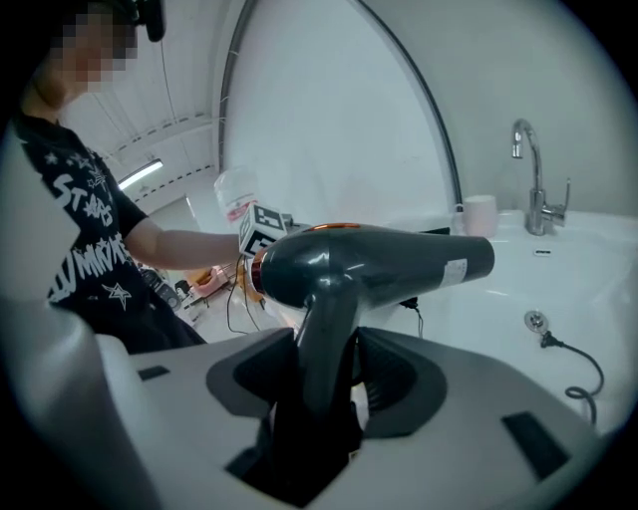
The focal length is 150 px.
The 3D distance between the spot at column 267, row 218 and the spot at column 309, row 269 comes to 170 mm.
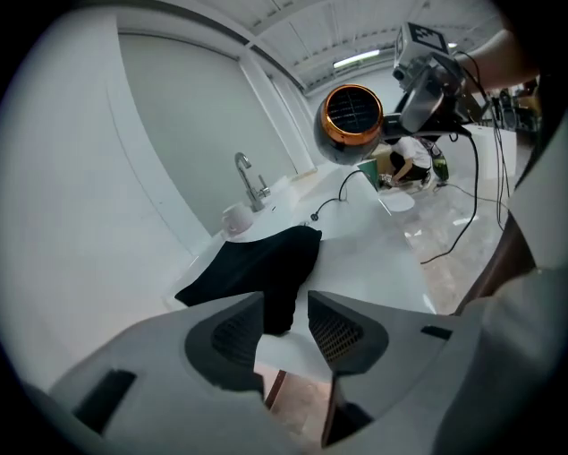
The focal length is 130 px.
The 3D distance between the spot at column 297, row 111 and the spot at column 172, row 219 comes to 2822 mm.
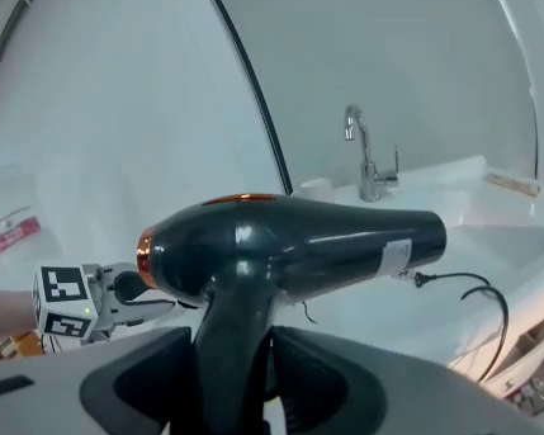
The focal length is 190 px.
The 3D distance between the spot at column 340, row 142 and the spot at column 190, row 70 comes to 546 mm.
